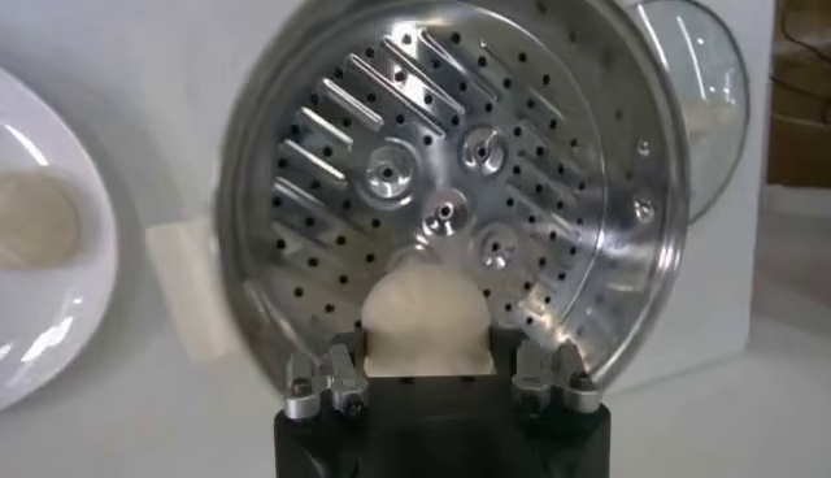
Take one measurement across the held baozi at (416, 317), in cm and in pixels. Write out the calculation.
Real size ≈ 7.1 cm
Edge pixels: (362, 317), (490, 317)
Apparent size = 490 − 362 = 128 px
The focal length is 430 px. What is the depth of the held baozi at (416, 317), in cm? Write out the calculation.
Depth = focal length × real size ÷ apparent size = 430 × 7.1 ÷ 128 = 23.9 cm
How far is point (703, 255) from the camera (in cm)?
61.0
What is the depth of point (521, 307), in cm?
34.6
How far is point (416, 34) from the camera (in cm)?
28.8
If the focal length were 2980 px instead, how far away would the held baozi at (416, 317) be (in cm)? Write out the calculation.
Depth = focal length × real size ÷ apparent size = 2980 × 7.1 ÷ 128 = 165.3 cm
